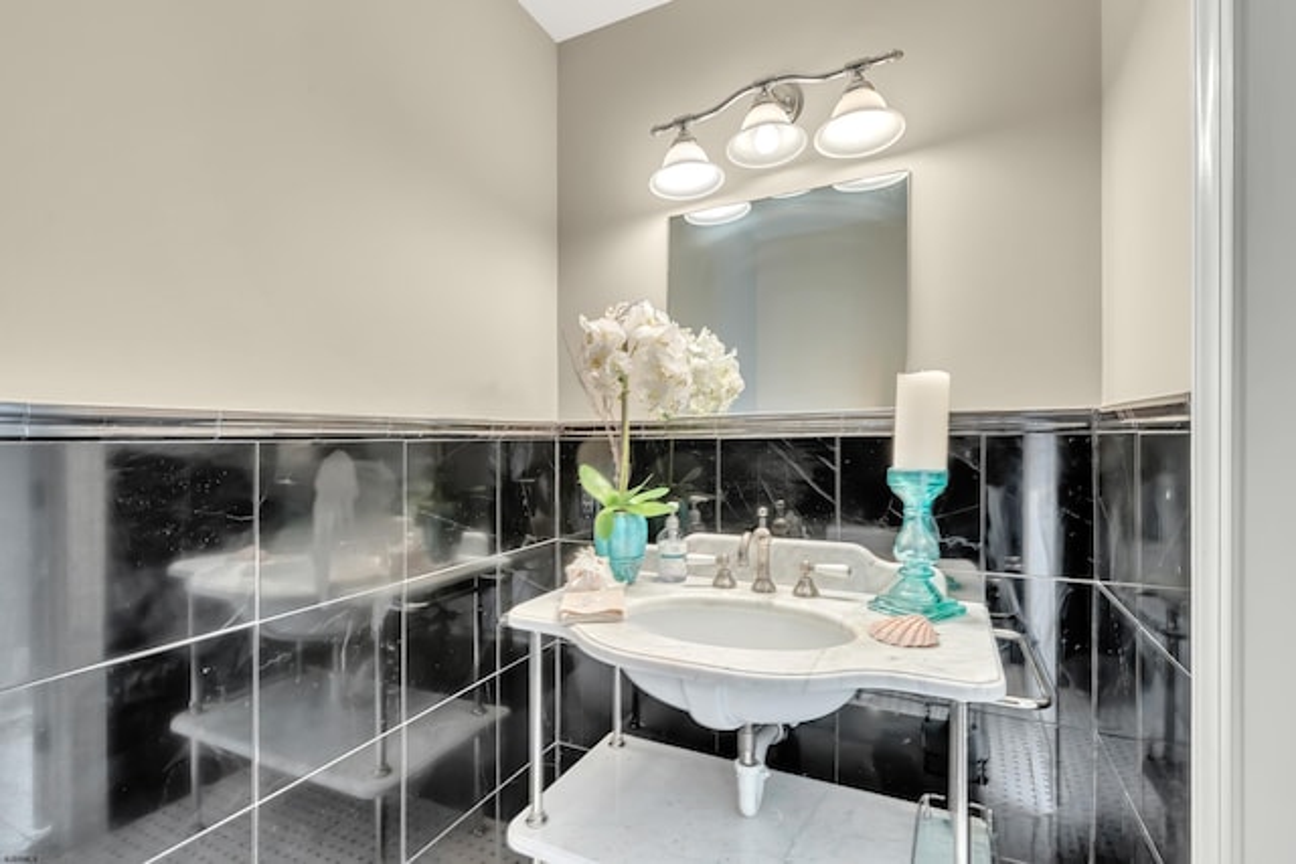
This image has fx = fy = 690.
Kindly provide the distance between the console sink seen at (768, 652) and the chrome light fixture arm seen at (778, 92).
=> 109.1 cm.
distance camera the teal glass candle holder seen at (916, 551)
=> 116.4 cm.
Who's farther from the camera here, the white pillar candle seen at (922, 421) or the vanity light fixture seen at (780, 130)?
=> The vanity light fixture.
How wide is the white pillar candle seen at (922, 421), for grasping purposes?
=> 8.7 cm.
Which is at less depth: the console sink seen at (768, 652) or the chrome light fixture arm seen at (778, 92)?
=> The console sink.
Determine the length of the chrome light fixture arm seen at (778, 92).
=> 53.5 cm.
